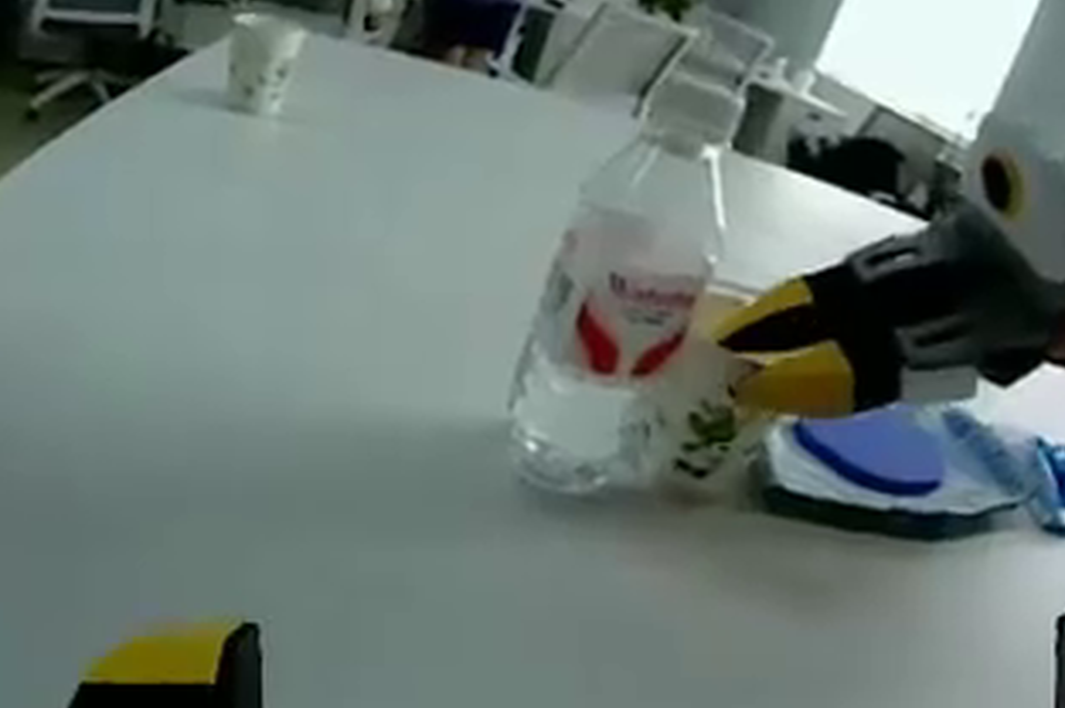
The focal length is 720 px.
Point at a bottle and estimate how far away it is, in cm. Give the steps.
Pixel: (641, 250)
Edges: (556, 255), (691, 311)
Size in the image = √((691 − 556)² + (311 − 255)²) = 146 px
True size ≈ 5.5 cm
Depth = focal length × true size / size in the image = 720 × 5.5 / 146 = 27.1 cm
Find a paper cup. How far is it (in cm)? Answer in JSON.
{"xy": [263, 49], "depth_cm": 53.8}
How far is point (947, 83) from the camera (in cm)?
341.3
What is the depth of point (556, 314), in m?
0.275
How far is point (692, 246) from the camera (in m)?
0.259
